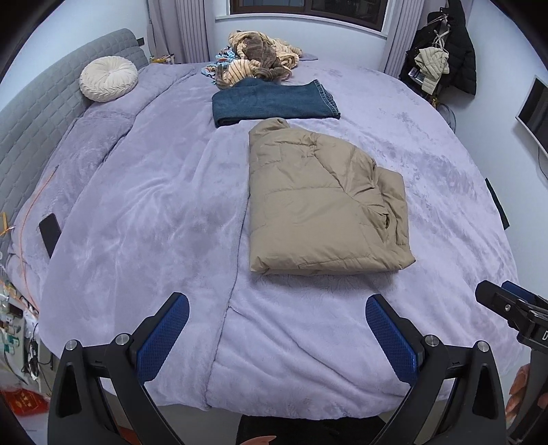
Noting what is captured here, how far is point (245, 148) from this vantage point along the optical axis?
0.519 m

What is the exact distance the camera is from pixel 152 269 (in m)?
0.341

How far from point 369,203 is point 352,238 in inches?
3.05

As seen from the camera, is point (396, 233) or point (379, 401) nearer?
point (379, 401)

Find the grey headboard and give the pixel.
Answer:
[34,120]

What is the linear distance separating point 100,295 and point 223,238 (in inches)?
11.38

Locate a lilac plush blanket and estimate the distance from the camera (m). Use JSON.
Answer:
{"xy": [137, 205], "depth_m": 0.400}

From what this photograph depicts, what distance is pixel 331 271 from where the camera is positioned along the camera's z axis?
0.307 m

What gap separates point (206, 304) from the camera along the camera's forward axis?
1.074 feet

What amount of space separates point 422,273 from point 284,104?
2.094 feet

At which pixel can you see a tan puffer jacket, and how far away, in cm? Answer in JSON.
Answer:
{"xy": [322, 202], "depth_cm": 32.5}

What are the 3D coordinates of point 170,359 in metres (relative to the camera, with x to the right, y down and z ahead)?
(-0.167, 0.198, 0.261)

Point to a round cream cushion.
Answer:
(108, 79)

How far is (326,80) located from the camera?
82.6 cm

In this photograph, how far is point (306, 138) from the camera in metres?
0.389

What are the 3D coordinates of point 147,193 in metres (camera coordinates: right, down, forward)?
(-0.299, -0.092, 0.422)

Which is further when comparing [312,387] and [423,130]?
[423,130]

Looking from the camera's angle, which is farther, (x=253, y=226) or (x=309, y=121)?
(x=309, y=121)

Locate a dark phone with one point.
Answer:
[50, 233]

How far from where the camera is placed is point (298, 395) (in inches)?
9.59

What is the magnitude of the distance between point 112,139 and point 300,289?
2.836 ft

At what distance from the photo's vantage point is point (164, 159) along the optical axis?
0.483 m
